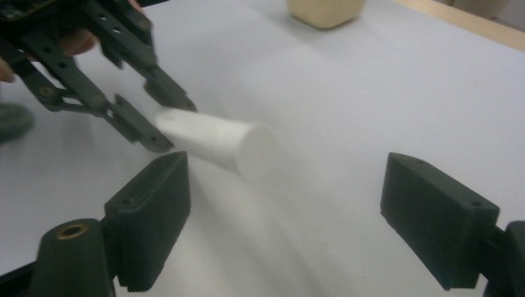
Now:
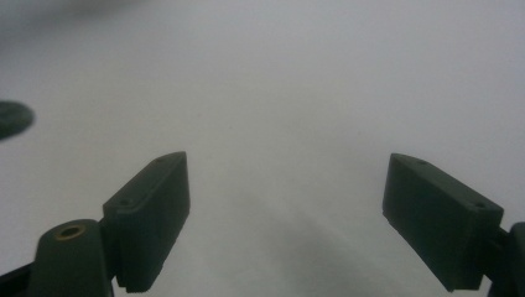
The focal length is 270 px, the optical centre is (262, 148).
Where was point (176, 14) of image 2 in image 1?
[299, 86]
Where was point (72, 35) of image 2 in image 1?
[191, 89]
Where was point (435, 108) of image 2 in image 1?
out of view
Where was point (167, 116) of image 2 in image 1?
[286, 235]
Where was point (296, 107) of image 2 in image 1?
hidden
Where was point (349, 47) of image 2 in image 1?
[514, 189]
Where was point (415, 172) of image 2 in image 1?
on the gripper
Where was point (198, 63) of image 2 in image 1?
[323, 165]
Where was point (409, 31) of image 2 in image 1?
out of view
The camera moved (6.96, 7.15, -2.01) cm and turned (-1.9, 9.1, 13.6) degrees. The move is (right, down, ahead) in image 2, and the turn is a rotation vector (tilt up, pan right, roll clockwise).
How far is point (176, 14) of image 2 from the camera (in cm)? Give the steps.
Match in image 1: (299, 86)
Lens distortion: small
With the camera's turn undone = (299, 86) rotated by (1.9, -9.1, -13.6) degrees = (240, 75)
Disparity in x = 240 - 176 = 64 px
Pixels from centre = 240 - 262 = -22 px
Depth = (focal length × move right - pixels from centre × move ahead) / disparity = (270 × 6.96 - (-22) × (-2.01)) / 64 = (1879.2 - 44.22) / 64 = 1834.98 / 64 = 28.7 cm
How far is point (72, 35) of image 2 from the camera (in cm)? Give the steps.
Match in image 1: (191, 89)
Lens distortion: small
With the camera's turn undone = (191, 89) rotated by (1.9, -9.1, -13.6) degrees = (128, 101)
Disparity in y = 101 - 35 = 66 px
Pixels from centre = 101 - 148 = -47 px
Depth = (focal length × move down - pixels from centre × move ahead) / disparity = (270 × 7.15 - (-47) × (-2.01)) / 66 = (1930.5 - 94.47) / 66 = 1836.03 / 66 = 27.8 cm
